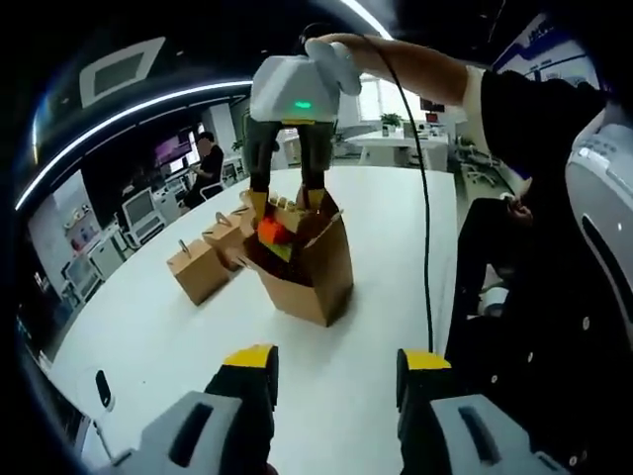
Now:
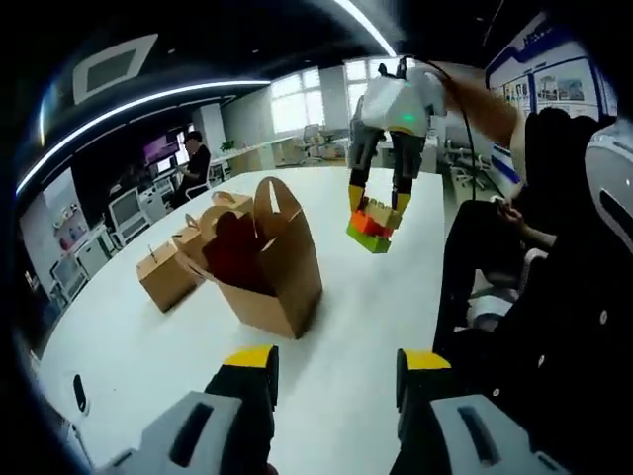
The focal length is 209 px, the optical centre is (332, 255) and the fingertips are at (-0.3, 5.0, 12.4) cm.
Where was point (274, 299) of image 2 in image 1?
[310, 289]
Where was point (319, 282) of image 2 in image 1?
[351, 276]
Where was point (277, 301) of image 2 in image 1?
[313, 291]
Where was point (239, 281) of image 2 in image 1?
[280, 273]
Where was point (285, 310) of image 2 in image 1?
[319, 300]
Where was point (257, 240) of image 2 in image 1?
[294, 237]
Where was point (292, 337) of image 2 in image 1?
[324, 325]
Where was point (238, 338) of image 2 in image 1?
[272, 327]
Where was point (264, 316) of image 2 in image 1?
[300, 305]
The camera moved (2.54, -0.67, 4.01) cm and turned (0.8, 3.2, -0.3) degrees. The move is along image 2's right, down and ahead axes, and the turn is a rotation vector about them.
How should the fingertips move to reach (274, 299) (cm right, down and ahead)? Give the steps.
Same point in image 1: (310, 289)
Lens distortion: too large to triangulate
Estimated depth ≈ 20.5 cm
Right of the camera ≈ -6.0 cm
Down from the camera ≈ 4.5 cm
From the fingertips = (right, down, depth) - fingertips = (-6.0, 4.5, 20.5) - (-0.3, 5.0, 12.4) = (-5.7, -0.5, 8.1) cm
If I closed now, would that point be between the fingertips? no
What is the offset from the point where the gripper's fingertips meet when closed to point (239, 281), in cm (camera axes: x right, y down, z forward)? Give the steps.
Same point in image 1: (280, 273)
Lens distortion: too large to triangulate
Estimated depth ≈ 22.3 cm
Right of the camera ≈ -10.6 cm
Down from the camera ≈ 3.0 cm
From the fingertips = (right, down, depth) - fingertips = (-10.6, 3.0, 22.3) - (-0.3, 5.0, 12.4) = (-10.3, -2.0, 9.9) cm
If I closed now, would that point be between the fingertips? no
